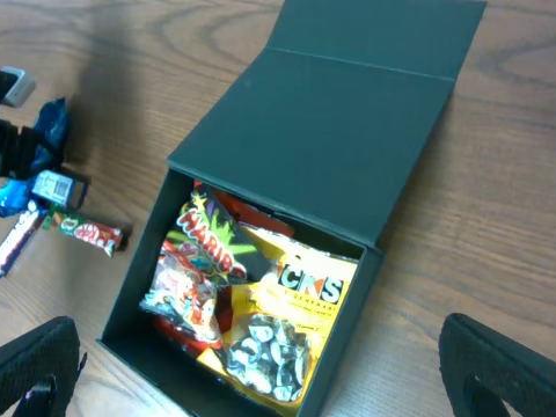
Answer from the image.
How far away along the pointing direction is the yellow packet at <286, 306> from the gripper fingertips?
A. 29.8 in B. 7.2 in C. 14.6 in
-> B. 7.2 in
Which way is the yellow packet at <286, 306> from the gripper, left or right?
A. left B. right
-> B. right
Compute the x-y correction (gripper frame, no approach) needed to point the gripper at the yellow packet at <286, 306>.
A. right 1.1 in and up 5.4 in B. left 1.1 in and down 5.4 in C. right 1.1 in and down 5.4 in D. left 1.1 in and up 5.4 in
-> C. right 1.1 in and down 5.4 in
